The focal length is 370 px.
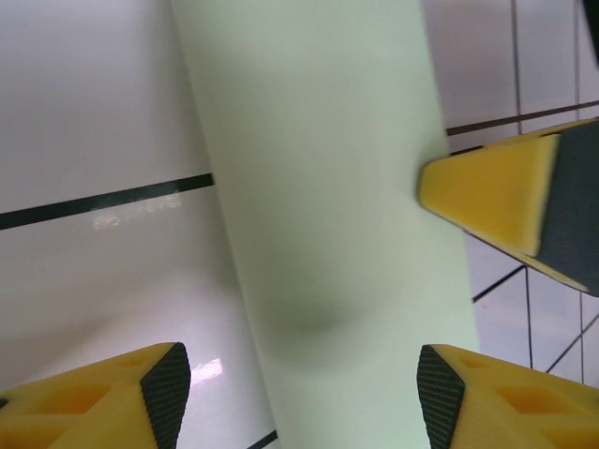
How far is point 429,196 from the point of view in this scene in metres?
0.127

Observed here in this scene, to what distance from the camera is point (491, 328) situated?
0.236m

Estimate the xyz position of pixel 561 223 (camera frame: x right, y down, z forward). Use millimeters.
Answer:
(74, 0, 103)

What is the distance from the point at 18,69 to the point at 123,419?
0.086 m

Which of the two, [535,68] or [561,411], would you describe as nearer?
[561,411]

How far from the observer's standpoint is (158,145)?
11.1cm

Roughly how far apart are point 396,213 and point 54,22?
11.3 cm

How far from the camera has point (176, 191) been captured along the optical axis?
115 mm

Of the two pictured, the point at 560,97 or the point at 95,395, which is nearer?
the point at 95,395

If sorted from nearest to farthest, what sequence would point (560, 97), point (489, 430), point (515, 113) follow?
point (489, 430) → point (515, 113) → point (560, 97)

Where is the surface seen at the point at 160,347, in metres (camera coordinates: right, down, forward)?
(-0.032, 0.029, 0.085)

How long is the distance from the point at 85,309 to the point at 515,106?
258 millimetres

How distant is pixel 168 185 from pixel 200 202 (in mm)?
11

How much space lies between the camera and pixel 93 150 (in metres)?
0.101

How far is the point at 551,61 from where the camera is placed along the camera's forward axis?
0.262 metres

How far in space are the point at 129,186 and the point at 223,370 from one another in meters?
0.069

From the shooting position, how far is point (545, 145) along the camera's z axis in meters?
0.102

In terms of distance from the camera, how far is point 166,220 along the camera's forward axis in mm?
113

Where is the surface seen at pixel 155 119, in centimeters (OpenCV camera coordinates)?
(-4.3, -3.1, 10.9)

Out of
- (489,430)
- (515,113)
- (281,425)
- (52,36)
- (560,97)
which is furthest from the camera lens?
(560,97)

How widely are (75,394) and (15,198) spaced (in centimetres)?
5.3

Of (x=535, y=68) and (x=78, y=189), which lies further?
(x=535, y=68)

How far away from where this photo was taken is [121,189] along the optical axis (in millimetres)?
105
